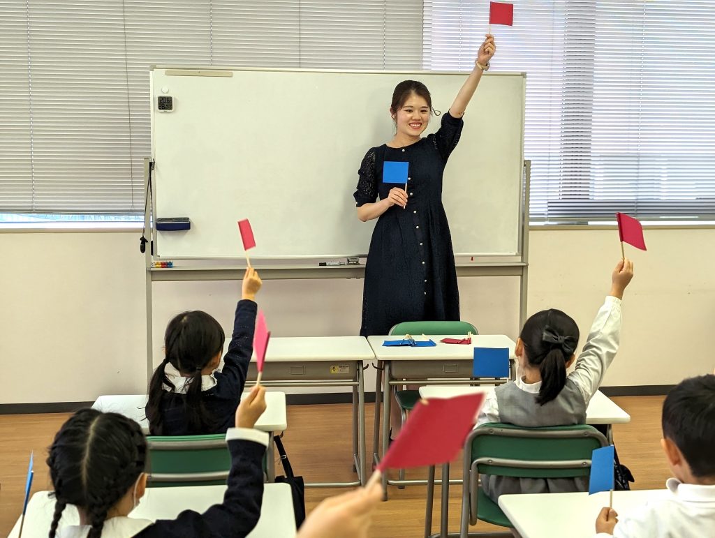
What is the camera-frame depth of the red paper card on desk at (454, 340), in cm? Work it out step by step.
Edge pixels: (440, 340), (471, 340)
Physical size parallel to the image plane ≈ 14.0 cm
Size in the image = 471 − 440 = 31 px
Focal length ≈ 750 px
Depth = focal length × physical size / size in the image = 750 × 14.0 / 31 = 338.7 cm
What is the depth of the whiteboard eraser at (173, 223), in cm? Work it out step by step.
Edge pixels: (155, 224), (191, 224)
Physical size parallel to the image plane ≈ 18.8 cm
Size in the image = 191 − 155 = 36 px
Depth = focal length × physical size / size in the image = 750 × 18.8 / 36 = 391.7 cm
